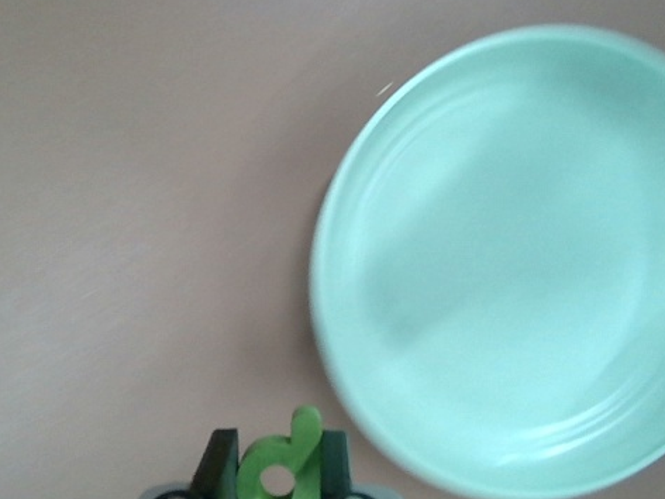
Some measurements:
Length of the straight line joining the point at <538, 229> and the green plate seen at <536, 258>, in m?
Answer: 0.013 meters
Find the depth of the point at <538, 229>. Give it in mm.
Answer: 249 millimeters
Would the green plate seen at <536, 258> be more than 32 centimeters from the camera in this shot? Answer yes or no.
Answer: no
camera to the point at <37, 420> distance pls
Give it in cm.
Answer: 23.3 centimeters
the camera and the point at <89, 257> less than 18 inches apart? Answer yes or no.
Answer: yes
